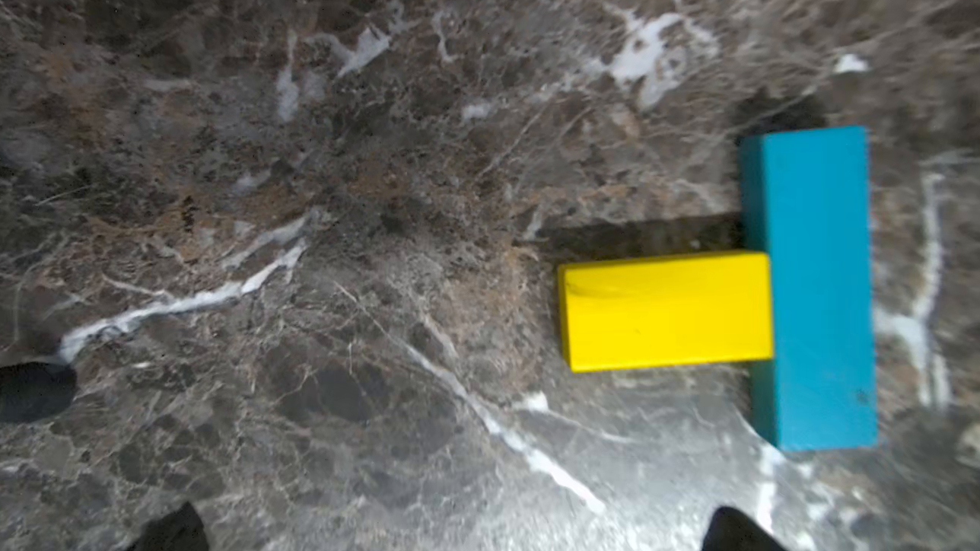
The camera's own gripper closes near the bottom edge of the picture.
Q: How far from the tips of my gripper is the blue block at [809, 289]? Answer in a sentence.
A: The blue block at [809, 289] sits 12.7 cm from the gripper's fingertips.
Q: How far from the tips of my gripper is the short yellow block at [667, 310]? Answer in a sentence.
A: The short yellow block at [667, 310] sits 9.5 cm from the gripper's fingertips.
